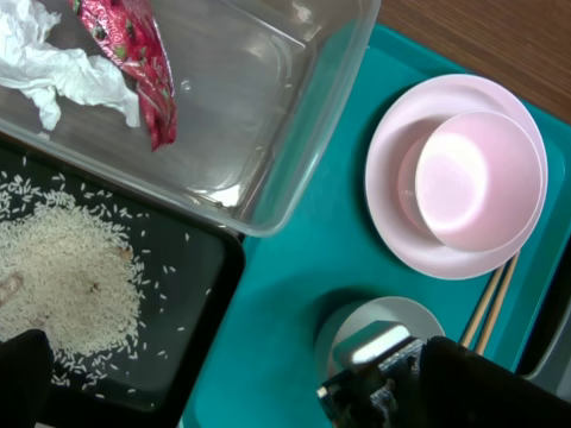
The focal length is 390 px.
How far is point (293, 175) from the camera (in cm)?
25.3
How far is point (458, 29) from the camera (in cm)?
36.8
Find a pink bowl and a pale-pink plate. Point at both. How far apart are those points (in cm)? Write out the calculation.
Pink bowl: pixel (478, 188), depth ~ 36.6 cm
Pale-pink plate: pixel (455, 94), depth ~ 35.1 cm
Offset in the image plane ~ 9.1 cm
Depth offset = 36.6 - 35.1 = 1.5 cm
Total distance = sqrt(offset in the image plane**2 + depth offset**2) = sqrt(9.1**2 + 1.5**2) = 9.2 cm
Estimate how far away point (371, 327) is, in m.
0.227
